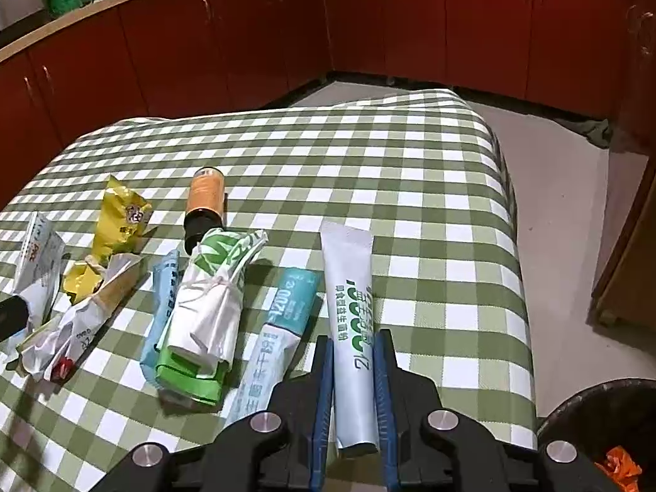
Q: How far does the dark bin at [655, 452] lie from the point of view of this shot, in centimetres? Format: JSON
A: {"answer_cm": 22.1}
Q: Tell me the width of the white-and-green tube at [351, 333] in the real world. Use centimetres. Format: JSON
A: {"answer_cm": 1.3}
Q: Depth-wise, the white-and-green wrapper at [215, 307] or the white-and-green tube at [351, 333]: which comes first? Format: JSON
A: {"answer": "white-and-green tube"}
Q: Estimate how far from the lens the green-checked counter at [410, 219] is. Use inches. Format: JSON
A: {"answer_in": 8.6}
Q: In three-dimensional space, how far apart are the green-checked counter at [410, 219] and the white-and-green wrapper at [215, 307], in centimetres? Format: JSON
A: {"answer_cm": 11.9}
